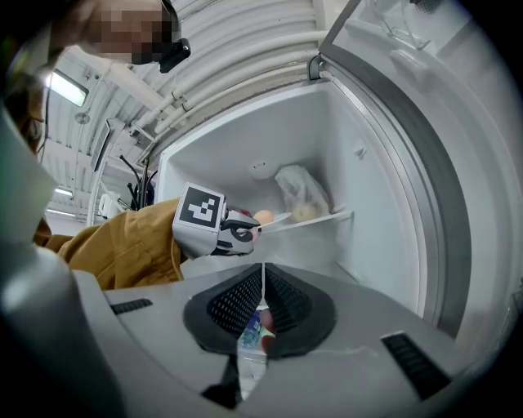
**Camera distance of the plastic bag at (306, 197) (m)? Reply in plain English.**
The distance from the camera to the plastic bag at (306, 197) is 0.384 metres.

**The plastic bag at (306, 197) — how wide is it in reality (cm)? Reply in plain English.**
The plastic bag at (306, 197) is roughly 13.3 centimetres across.

